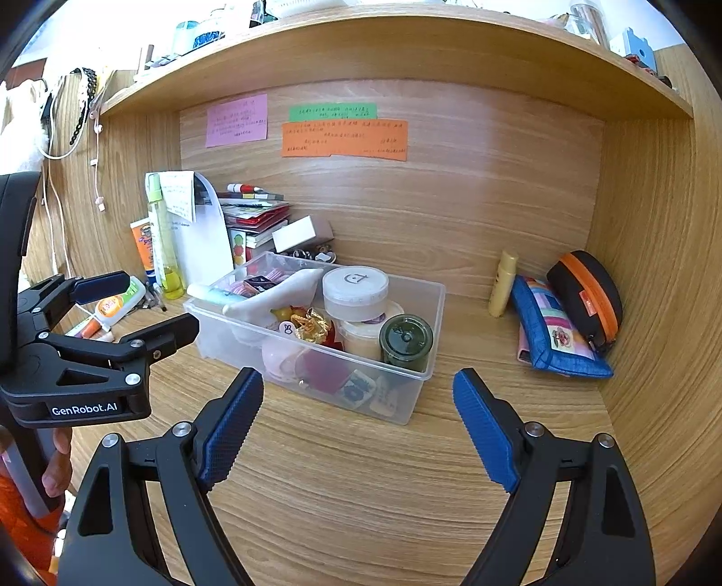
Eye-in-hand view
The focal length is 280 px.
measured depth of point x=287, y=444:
22 centimeters
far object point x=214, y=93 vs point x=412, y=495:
point x=214, y=93
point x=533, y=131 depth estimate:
29 centimeters
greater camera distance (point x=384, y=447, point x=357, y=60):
point x=357, y=60
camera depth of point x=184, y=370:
28 centimeters
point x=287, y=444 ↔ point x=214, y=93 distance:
53 centimeters
